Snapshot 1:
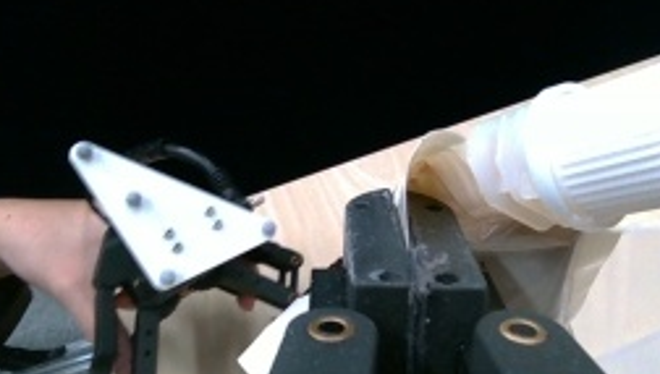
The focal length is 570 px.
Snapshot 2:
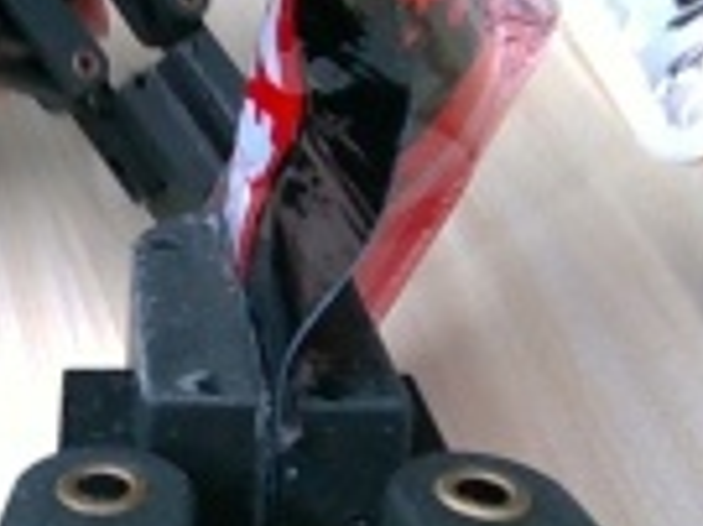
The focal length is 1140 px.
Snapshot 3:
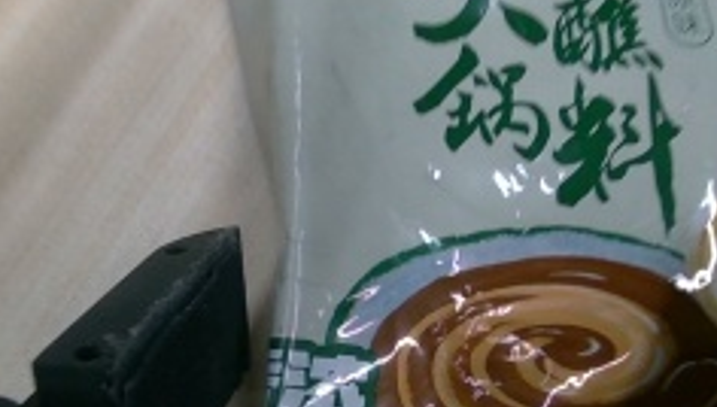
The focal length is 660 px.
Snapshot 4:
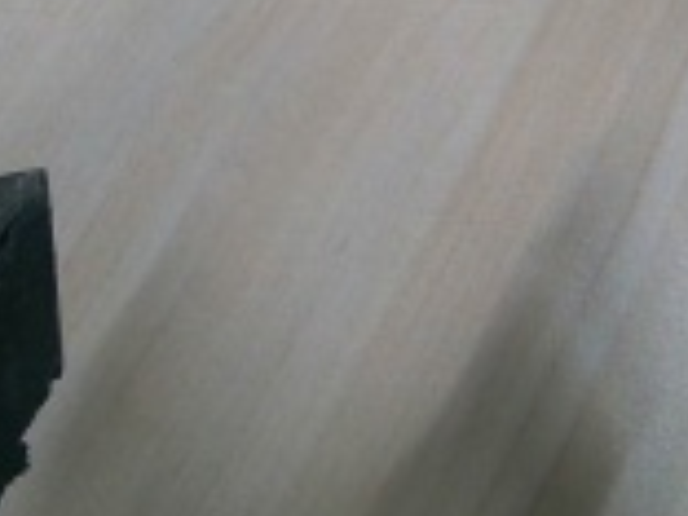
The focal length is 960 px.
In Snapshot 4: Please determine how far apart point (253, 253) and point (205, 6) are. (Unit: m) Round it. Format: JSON {"estimate_m": 0.04}
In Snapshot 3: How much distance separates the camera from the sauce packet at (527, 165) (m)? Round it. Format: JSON {"estimate_m": 0.11}
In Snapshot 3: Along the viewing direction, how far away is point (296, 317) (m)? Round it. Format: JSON {"estimate_m": 0.08}
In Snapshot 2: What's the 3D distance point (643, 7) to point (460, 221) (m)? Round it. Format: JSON {"estimate_m": 0.07}
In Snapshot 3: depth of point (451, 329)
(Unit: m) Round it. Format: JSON {"estimate_m": 0.09}
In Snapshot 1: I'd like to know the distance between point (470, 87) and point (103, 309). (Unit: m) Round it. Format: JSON {"estimate_m": 0.94}
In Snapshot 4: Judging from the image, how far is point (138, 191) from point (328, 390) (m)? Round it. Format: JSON {"estimate_m": 0.04}
